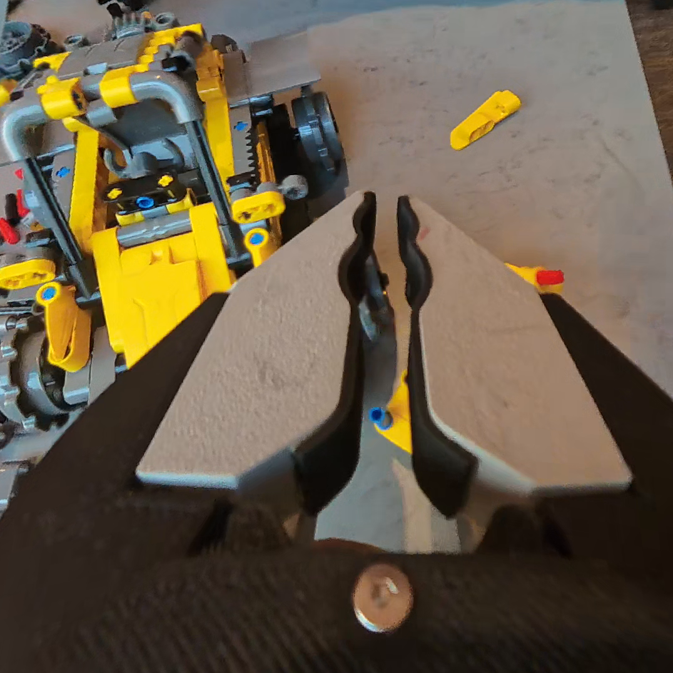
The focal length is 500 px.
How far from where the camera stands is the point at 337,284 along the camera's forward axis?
9.7 centimetres

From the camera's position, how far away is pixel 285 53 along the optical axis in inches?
6.93

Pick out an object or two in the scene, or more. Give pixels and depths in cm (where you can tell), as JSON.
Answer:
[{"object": "yellow sub-assembly", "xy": [396, 414]}, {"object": "yellow model", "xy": [152, 164], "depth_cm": 16.3}, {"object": "table", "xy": [536, 164], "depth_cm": 20.6}]

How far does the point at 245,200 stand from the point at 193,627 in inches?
4.53

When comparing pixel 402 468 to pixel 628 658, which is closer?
pixel 628 658

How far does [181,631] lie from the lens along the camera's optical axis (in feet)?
0.181

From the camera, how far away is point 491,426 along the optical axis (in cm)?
7.2

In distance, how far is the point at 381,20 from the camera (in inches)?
10.06

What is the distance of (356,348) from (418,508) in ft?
0.341

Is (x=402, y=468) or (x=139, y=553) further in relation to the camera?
(x=402, y=468)

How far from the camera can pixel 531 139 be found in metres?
0.211

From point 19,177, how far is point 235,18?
0.479 feet

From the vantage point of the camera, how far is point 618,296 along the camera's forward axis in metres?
0.180

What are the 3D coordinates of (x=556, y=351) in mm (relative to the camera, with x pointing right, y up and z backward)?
(37, -2, -81)

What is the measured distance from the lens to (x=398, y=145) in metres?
0.224

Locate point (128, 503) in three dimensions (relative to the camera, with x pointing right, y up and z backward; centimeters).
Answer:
(-2.4, -1.9, -7.0)
